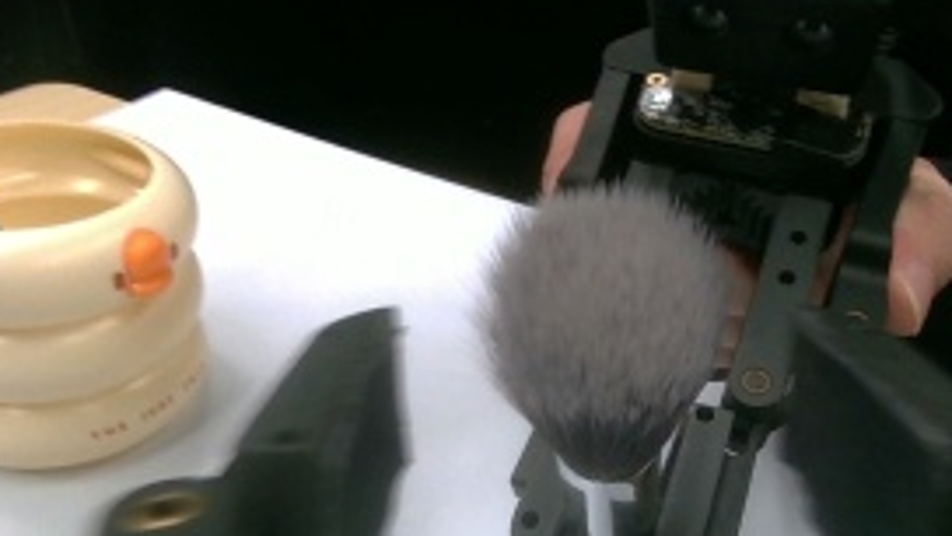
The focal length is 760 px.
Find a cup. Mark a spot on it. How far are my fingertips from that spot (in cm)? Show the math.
Where the fingertips would meet: pixel (586, 366), depth ≈ 11.4 cm
Cup: pixel (33, 310), depth ≈ 22.7 cm
Ahead = object depth − fingertip depth = 22.7 − 11.4 = 11.3 cm
Right of the fingertips ≈ -15.7 cm
Down from the fingertips ≈ -0.9 cm
Distance = √(ahead² + right² + down²) = √(11.3² + (-15.7)² + (-0.9)²) = 19.4 cm
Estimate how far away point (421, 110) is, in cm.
103.5
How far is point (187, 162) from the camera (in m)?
0.463
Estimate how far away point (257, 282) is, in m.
0.383
